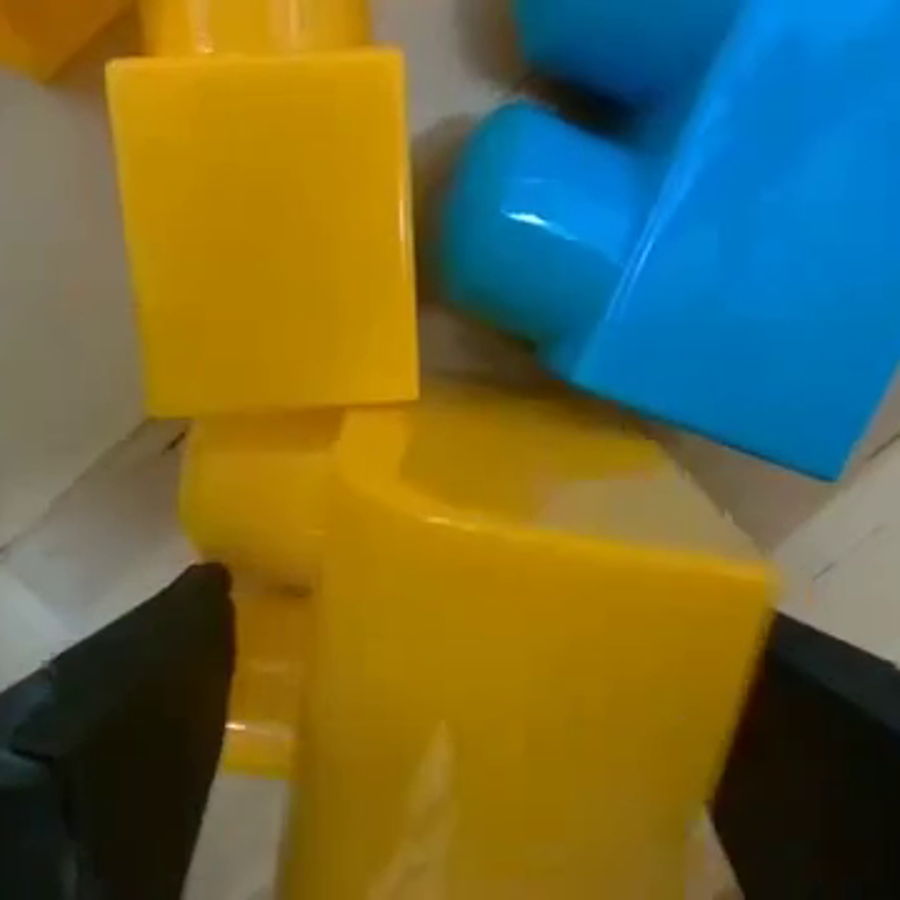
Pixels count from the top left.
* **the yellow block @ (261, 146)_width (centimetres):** 3
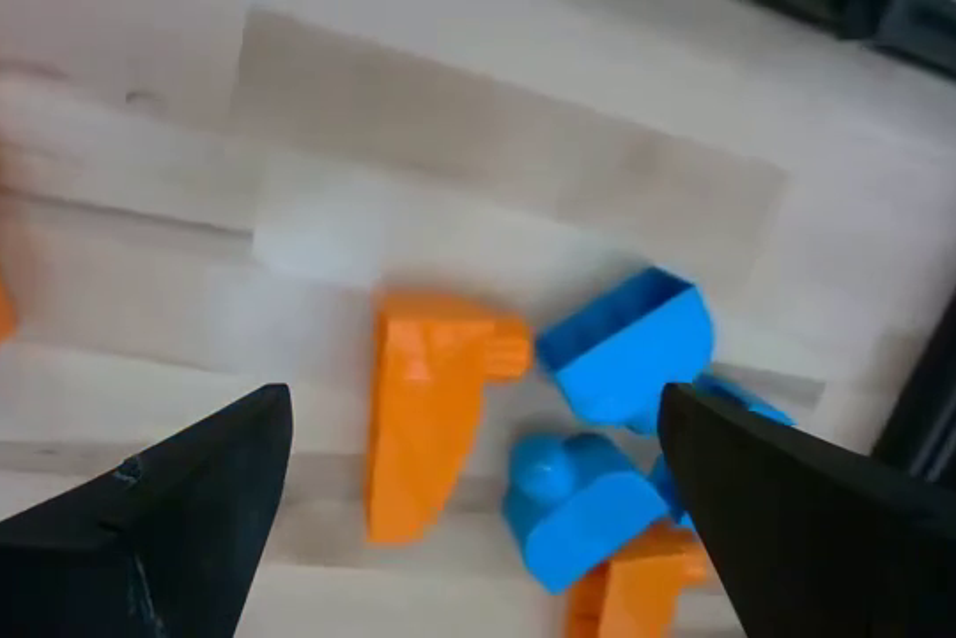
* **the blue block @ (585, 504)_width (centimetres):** 6
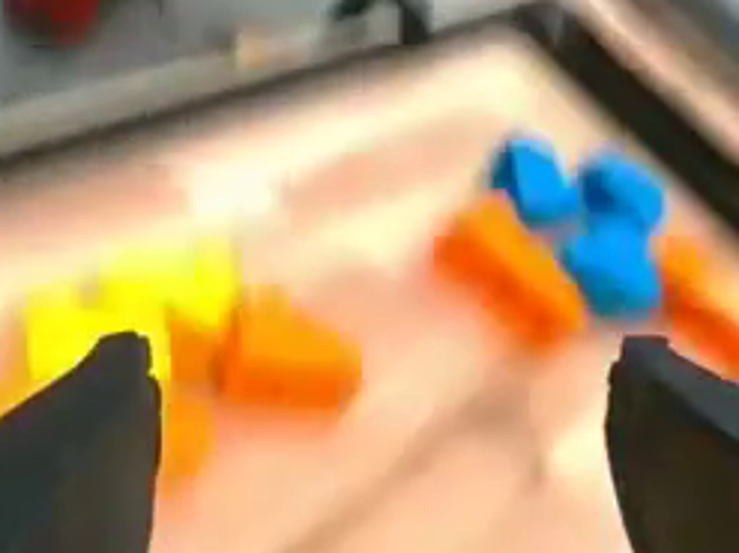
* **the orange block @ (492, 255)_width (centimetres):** 5
